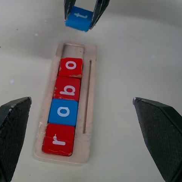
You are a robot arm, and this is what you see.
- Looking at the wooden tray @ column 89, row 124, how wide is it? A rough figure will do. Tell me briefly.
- About 6 cm, judging by the image.
